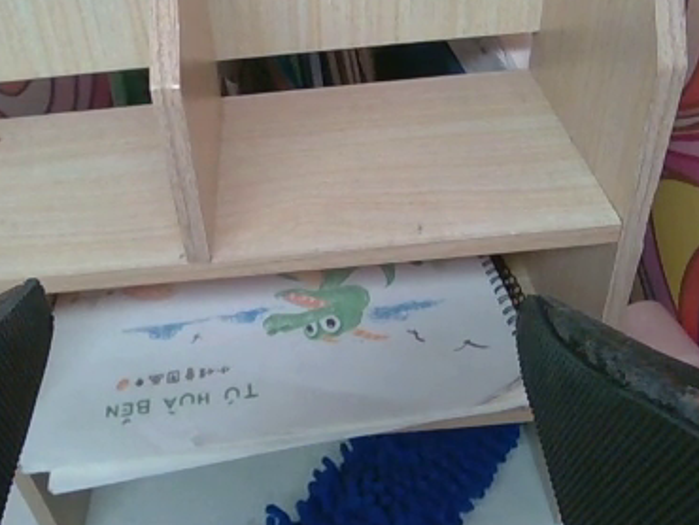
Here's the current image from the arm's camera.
From the viewpoint of this shot, is the point at (136, 327) under 300 millimetres away? Return a boolean. False
From the camera, how far is the point at (531, 21)? I need it in millimeters. Use a full sentence. Measured from the camera, the point at (531, 21) is 408 millimetres away.
Is the point at (44, 318) further back in the scene than the point at (554, 21)? Return a boolean. False
Find the depth of the point at (460, 321). I need it in millimeters. Use a full sentence. The camera sees the point at (460, 321) at a depth of 444 millimetres.
How much distance separates the camera from the point at (225, 405)? I need it in millimeters. Use a full sentence. The camera's distance to the point at (225, 405) comes out to 408 millimetres.
How far away from the viewer does the point at (630, 403) sit? I need it in millimeters. Use a full sentence. The distance from the camera to the point at (630, 403) is 106 millimetres.
